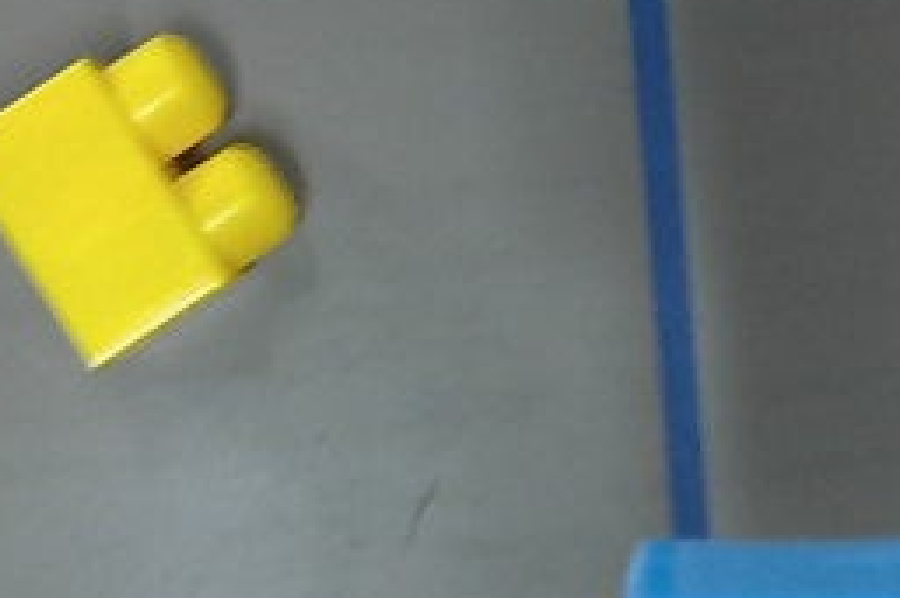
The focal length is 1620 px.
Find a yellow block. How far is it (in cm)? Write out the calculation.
Location: (131, 236)
Edges: (57, 77), (203, 300)
Span in pixels = √((203 − 57)² + (300 − 77)²) = 267 px
Real span ≈ 6.4 cm
Depth = focal length × real span ÷ span in pixels = 1620 × 6.4 ÷ 267 = 38.8 cm
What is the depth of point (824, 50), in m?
0.43
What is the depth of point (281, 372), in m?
0.41
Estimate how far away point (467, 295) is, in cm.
41.9
